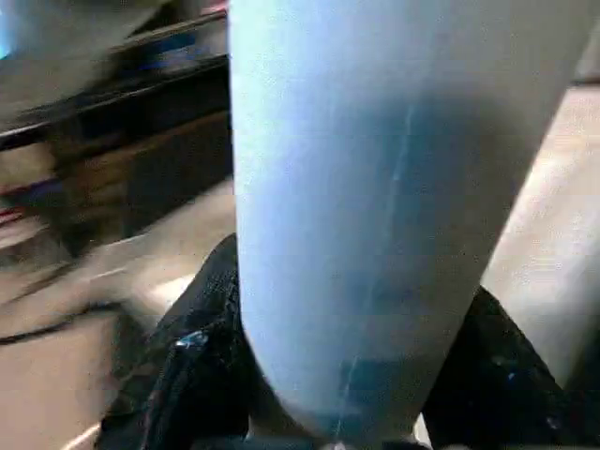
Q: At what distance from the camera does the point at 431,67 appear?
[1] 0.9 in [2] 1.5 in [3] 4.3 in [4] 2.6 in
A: 2
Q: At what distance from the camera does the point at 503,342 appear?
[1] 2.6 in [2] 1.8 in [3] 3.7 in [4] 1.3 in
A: 1
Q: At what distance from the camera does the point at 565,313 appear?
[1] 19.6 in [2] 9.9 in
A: 2
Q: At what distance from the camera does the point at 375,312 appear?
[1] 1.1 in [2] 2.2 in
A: 2
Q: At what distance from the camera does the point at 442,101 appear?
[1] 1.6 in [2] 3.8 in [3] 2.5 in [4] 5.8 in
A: 1
